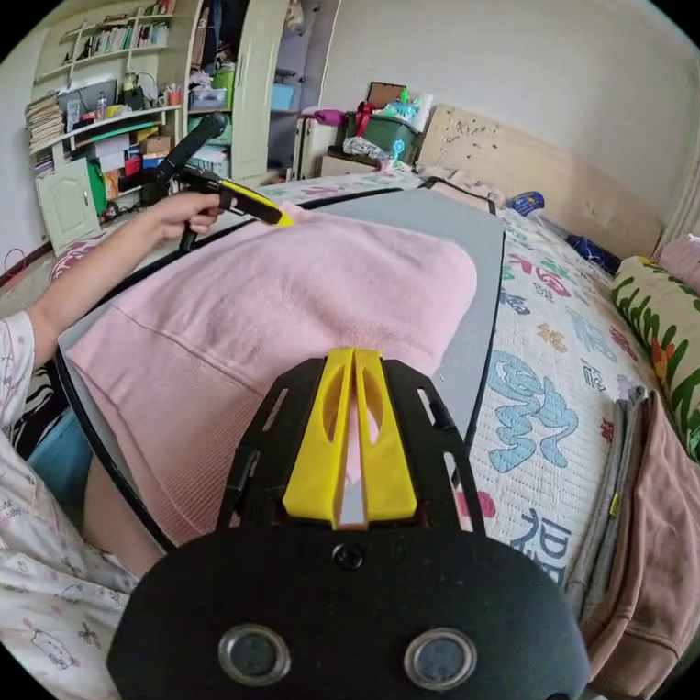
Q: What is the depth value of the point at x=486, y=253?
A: Roughly 675 mm.
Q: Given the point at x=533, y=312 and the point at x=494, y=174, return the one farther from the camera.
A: The point at x=494, y=174.
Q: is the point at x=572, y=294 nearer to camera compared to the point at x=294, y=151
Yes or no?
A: Yes.
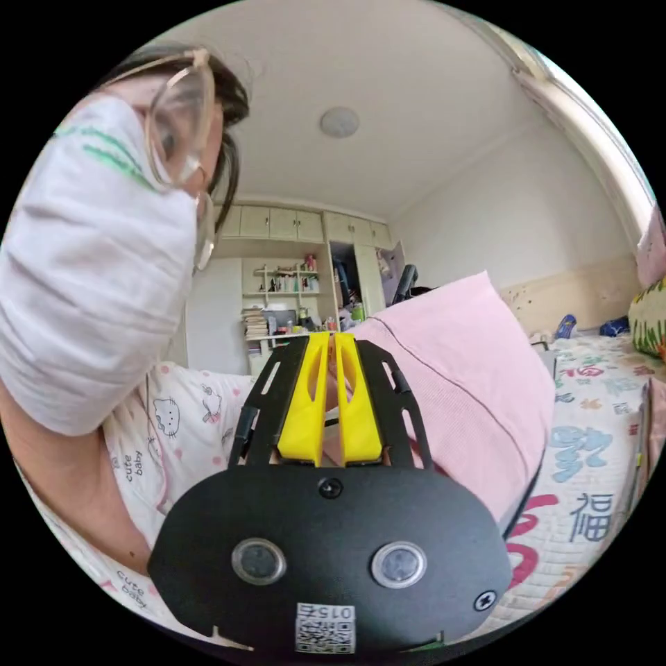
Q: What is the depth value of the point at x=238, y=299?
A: Roughly 3211 mm.
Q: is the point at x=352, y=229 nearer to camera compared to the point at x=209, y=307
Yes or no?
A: No.
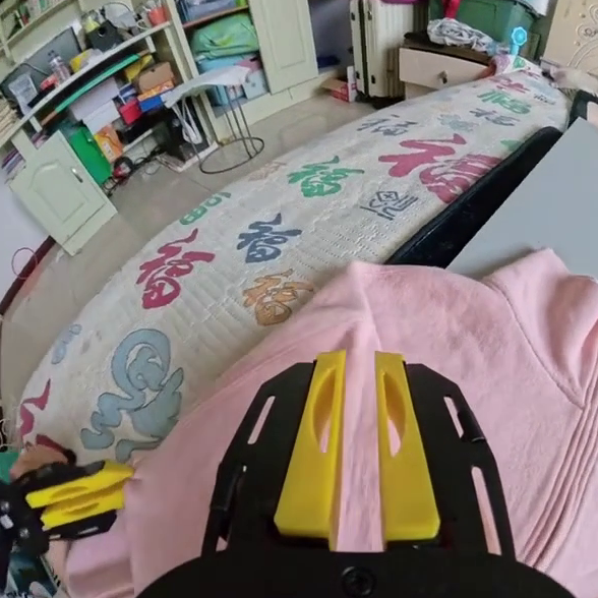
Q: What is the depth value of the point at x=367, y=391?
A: Roughly 212 mm.
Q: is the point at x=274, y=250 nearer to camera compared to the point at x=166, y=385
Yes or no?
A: No.
